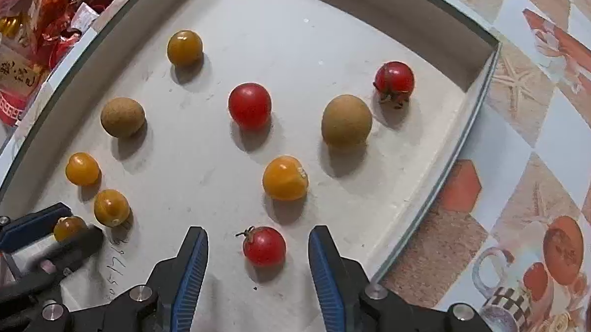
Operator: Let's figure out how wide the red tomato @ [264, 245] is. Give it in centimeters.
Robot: 2.1 centimeters.
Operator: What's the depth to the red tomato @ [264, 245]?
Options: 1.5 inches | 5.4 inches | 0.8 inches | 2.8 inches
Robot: 5.4 inches
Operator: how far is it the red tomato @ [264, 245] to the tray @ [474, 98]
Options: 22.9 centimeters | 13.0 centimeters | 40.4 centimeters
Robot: 13.0 centimeters
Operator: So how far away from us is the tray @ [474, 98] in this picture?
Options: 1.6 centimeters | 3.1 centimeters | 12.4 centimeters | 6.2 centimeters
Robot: 12.4 centimeters
